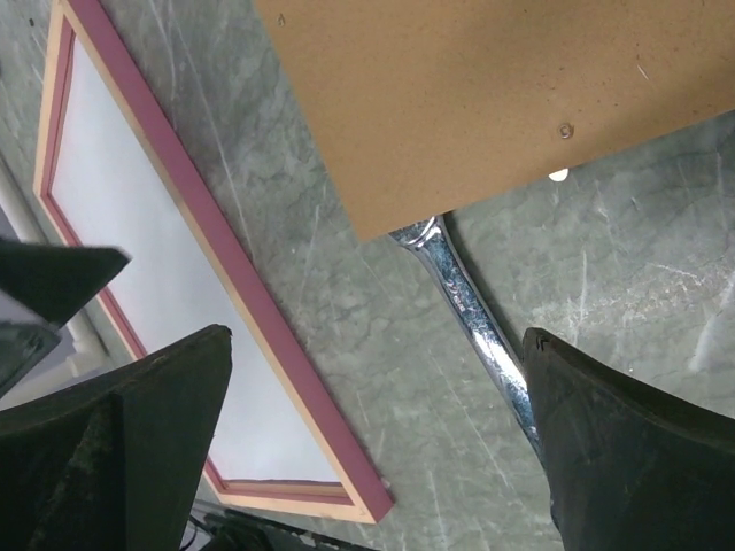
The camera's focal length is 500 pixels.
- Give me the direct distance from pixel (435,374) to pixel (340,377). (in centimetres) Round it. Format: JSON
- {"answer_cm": 9}
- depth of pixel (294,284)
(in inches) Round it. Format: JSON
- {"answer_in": 13}
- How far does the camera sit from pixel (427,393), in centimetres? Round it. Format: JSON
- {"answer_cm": 29}
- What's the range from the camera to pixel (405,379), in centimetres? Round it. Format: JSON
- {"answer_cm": 30}
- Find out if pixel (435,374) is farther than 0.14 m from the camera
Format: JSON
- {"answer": true}
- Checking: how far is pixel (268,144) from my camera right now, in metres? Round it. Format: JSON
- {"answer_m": 0.29}
